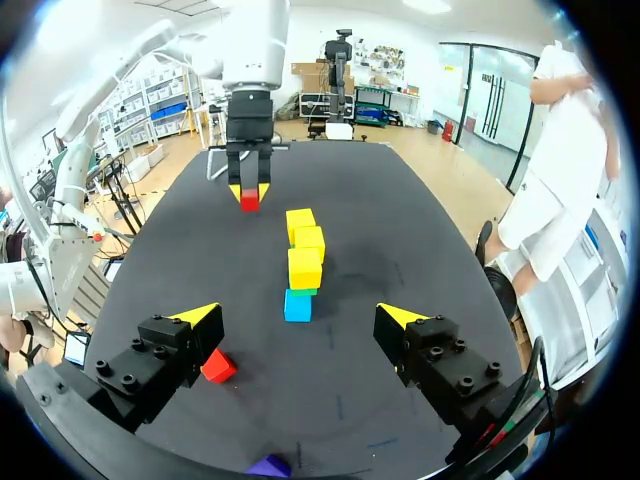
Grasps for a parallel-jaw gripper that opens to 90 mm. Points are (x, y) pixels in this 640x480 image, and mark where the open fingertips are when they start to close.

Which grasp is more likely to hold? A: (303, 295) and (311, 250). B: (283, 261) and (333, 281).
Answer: B

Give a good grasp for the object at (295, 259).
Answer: [[286, 256], [330, 253]]

